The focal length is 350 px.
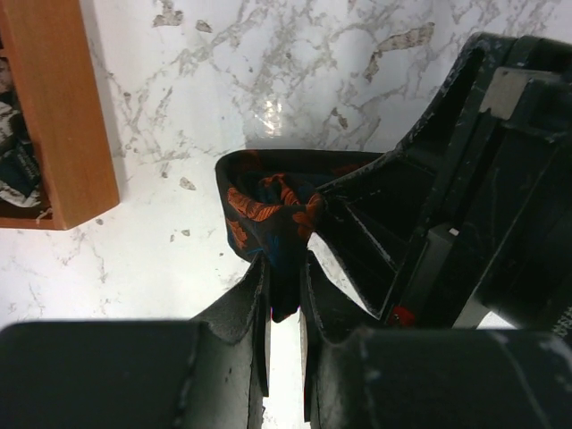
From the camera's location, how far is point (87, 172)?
0.661 feet

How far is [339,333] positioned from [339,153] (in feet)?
0.449

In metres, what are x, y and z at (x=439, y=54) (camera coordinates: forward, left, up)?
(0.172, -0.074, 0.080)

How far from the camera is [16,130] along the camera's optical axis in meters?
0.169

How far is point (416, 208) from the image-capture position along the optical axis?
0.413 ft

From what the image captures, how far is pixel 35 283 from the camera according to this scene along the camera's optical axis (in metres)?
0.273

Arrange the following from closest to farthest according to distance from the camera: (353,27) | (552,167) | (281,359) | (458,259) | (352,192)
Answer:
(552,167), (458,259), (352,192), (353,27), (281,359)

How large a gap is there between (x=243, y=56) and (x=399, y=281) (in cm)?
14.4

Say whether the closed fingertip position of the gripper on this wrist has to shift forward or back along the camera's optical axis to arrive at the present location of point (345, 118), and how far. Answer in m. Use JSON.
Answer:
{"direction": "forward", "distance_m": 0.041}

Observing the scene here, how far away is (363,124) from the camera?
0.624ft

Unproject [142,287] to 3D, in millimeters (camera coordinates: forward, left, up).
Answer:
(256, 109, -52)

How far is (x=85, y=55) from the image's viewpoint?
197 mm

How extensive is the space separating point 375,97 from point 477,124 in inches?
4.01

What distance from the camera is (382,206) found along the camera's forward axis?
0.140 m

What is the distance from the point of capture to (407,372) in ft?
0.102

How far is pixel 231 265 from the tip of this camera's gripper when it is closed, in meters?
0.096

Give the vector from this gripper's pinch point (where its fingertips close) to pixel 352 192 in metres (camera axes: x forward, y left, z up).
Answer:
(0.005, -0.029, 0.029)

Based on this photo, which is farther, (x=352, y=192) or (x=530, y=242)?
(x=352, y=192)

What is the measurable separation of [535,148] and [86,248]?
27.1cm

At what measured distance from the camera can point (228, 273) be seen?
23.9 centimetres

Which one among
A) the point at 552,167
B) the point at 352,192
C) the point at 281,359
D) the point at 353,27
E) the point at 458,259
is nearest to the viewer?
the point at 552,167

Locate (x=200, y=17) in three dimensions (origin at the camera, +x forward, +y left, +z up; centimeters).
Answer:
(18.4, 4.8, 10.5)

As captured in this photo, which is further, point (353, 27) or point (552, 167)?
point (353, 27)

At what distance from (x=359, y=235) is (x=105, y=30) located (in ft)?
0.592

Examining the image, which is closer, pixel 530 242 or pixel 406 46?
pixel 530 242

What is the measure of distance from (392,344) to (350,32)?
17.8 cm

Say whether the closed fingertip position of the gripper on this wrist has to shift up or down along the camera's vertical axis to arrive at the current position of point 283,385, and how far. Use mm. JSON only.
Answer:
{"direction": "down", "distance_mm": 111}
